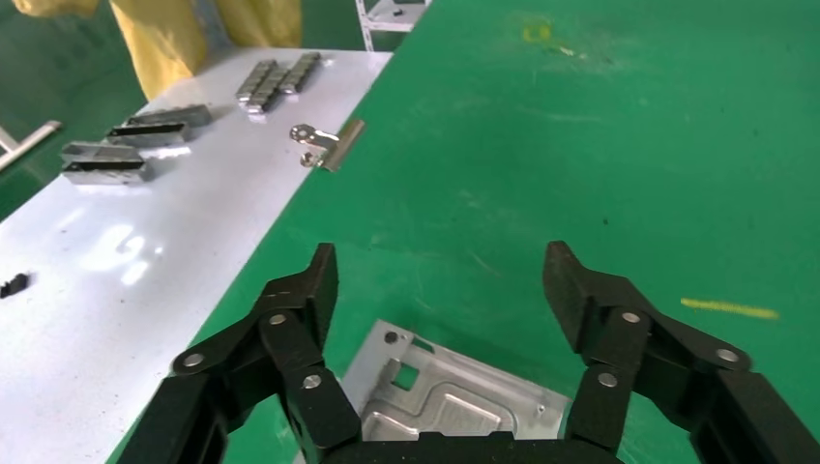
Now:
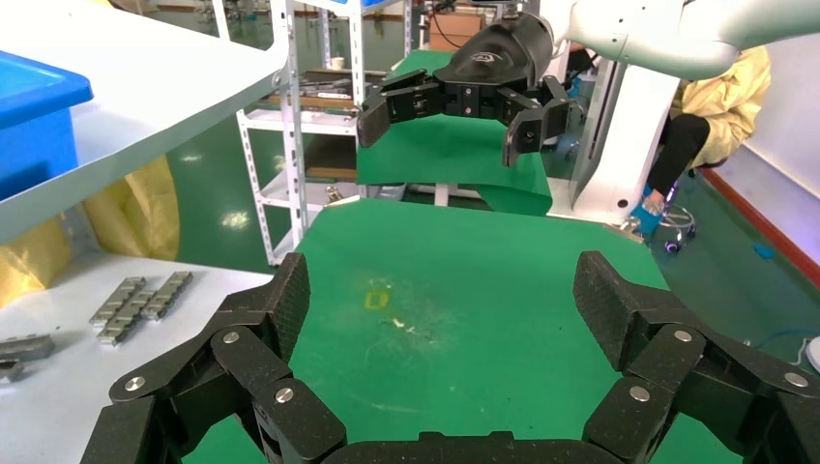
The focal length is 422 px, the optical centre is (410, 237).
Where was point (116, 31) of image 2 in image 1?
out of view
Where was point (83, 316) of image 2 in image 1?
[229, 93]
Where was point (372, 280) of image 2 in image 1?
[528, 18]
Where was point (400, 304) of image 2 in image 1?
[567, 35]
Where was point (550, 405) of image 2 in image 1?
[781, 115]
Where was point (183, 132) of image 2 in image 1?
out of view
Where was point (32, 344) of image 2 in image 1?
[193, 112]
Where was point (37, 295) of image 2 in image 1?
[186, 81]
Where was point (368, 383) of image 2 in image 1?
[540, 98]
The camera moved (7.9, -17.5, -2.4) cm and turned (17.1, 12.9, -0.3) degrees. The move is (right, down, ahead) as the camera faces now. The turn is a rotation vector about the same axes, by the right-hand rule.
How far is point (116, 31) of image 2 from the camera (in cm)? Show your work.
In image 1: out of view, so can't triangulate
Depth ≈ 54.9 cm
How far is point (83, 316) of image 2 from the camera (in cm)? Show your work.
In image 1: (229, 93)
Lens distortion: small
Corrected for the turn = (229, 93) rotated by (-17.1, -12.9, 0.3) degrees = (118, 214)
Parallax in y = 214 − 316 = -102 px
Pixels from centre = 214 − 237 = -23 px
Depth = (focal length × move down − pixels from centre × move ahead) ÷ parallax = (422 × (-17.5) − (-23) × (-2.4)) ÷ (-102) = (-7385 − 55.2) ÷ (-102) = -7440.2 ÷ (-102) = 72.9 cm
